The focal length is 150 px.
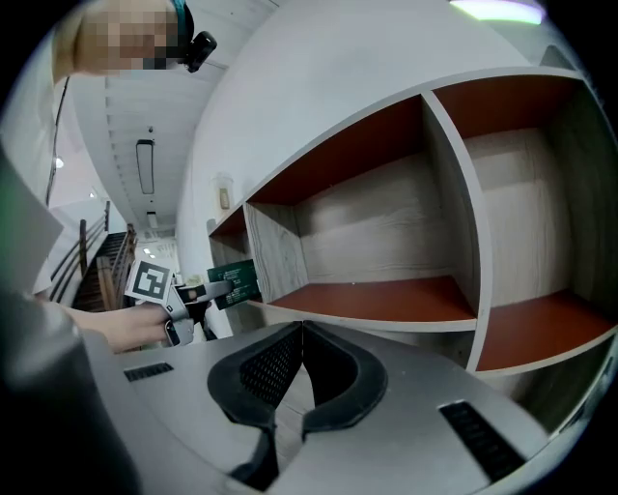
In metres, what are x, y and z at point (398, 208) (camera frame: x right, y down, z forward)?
(0.149, -0.064, 0.217)

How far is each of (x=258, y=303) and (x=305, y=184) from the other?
24.9cm

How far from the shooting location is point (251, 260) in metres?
0.321

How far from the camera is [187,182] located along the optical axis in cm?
128.4

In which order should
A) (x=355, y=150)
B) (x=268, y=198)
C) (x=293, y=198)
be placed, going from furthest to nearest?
(x=293, y=198), (x=268, y=198), (x=355, y=150)

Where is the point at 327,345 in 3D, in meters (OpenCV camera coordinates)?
(0.011, 0.058, 0.076)

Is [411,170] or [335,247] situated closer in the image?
[411,170]

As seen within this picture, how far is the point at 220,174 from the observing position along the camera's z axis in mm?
421

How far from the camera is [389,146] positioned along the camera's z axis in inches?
6.50

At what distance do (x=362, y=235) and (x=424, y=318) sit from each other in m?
0.178

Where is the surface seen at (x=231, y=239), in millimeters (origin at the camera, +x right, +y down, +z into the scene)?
(-302, -28, 526)

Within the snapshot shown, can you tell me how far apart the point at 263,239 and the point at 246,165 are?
366 mm

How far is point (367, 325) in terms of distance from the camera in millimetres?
140

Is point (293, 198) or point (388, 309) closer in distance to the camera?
point (388, 309)

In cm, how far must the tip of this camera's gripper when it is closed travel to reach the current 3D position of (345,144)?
19.3

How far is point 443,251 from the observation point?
0.587 feet

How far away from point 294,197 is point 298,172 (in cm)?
10.1

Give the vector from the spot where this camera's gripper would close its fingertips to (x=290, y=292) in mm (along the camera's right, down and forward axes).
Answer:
(-34, 47, 202)

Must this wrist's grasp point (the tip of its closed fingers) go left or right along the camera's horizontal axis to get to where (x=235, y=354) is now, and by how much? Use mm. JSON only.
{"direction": "left", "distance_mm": 30}

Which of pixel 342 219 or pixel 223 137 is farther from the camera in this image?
pixel 223 137

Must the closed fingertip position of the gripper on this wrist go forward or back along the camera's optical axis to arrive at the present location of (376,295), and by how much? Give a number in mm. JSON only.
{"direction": "forward", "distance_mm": 90}

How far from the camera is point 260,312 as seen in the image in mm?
541

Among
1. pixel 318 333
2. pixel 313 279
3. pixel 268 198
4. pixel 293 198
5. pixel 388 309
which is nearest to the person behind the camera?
pixel 318 333

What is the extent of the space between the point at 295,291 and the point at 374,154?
293 mm

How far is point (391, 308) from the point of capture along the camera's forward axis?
0.148 metres

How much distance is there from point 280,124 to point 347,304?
0.480m

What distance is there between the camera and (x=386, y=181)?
0.726 ft
